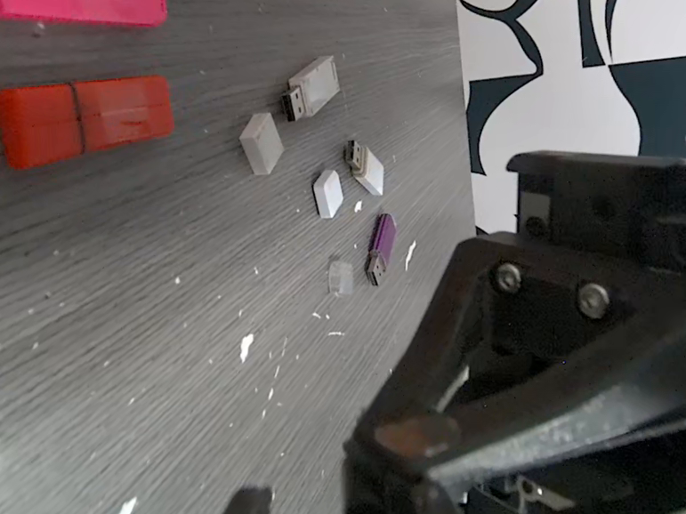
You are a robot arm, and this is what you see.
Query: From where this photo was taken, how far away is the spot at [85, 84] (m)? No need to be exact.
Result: 0.14m from the camera.
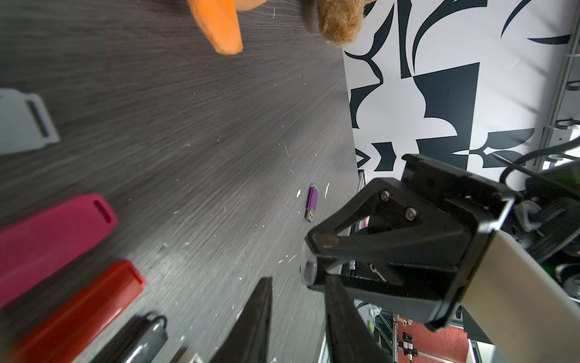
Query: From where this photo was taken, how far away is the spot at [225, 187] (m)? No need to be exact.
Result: 0.15m from the camera.
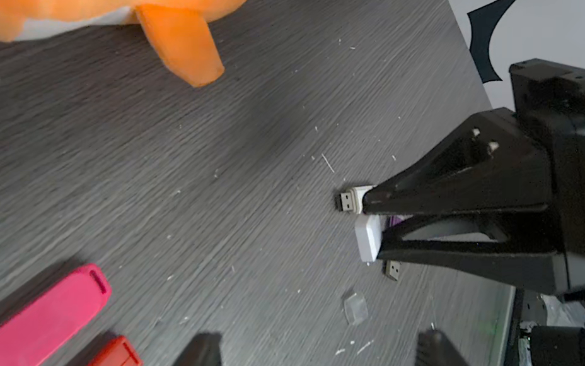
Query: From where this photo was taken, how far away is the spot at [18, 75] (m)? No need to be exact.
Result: 0.17m from the camera.
